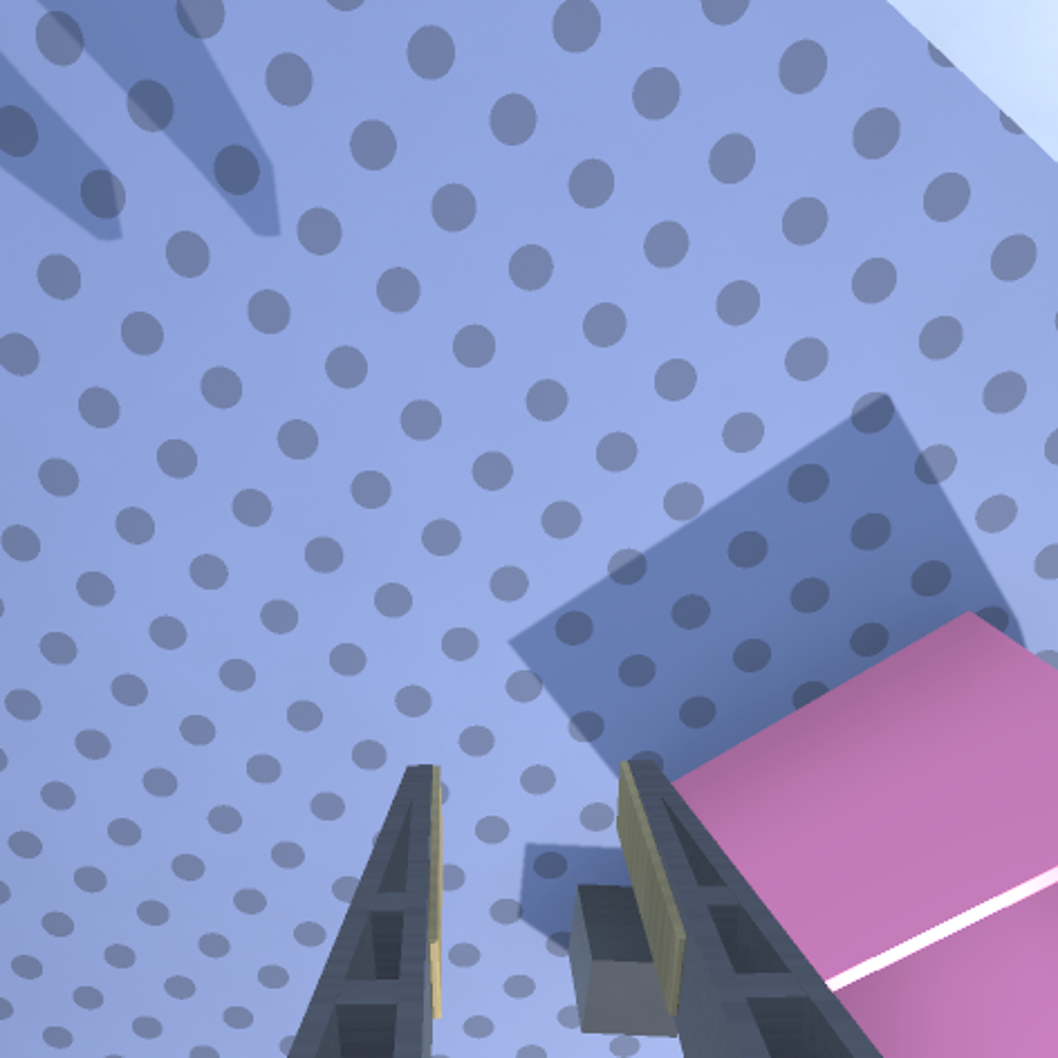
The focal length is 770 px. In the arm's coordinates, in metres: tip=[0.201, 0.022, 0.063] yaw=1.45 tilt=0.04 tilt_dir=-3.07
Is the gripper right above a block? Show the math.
Block: at (615, 967)
Going straight down, the gripper lands at: (495, 554)
Offset right in the image ≈ 0.031 m
Offset up in the image ≈ -0.117 m
Image right, in the arm's axes = (cos(yaw), sin(yaw)) = (cos(1.45), sin(1.45)) = (0.121, 0.993)
Image up, in the arm's axes = (-sin(yaw), cos(yaw)) = (-0.993, 0.121)
Move = offset right · image right + offset up · image up = 0.031 · (0.121, 0.993) + (-0.117) · (-0.993, 0.121) = (0.120, 0.017) m
Target = tip + move = (0.201, 0.022) + (0.120, 0.017) = (0.321, 0.039) m
Length of the move = √(0.120² + 0.017²) = 0.121 m
Lined up (within 0.02 m)? 0.121 ≥ 0.02, so no
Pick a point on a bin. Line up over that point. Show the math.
Bin: at (951, 839)
Going straight down, the gripper lands at: (495, 554)
Offset right in the image ≈ 0.095 m
Offset up in the image ≈ -0.047 m
Image right, in the arm's axes = (cos(yaw), sin(yaw)) = (cos(1.45), sin(1.45)) = (0.121, 0.993)
Image up, in the arm's axes = (-sin(yaw), cos(yaw)) = (-0.993, 0.121)
Move = offset right · image right + offset up · image up = 0.095 · (0.121, 0.993) + (-0.047) · (-0.993, 0.121) = (0.058, 0.089) m
Target = tip + move = (0.201, 0.022) + (0.058, 0.089) = (0.259, 0.111) m
Length of the move = √(0.058² + 0.089²) = 0.106 m
Lined up before the move (within 0.02 m)? 0.106 ≥ 0.02, so no
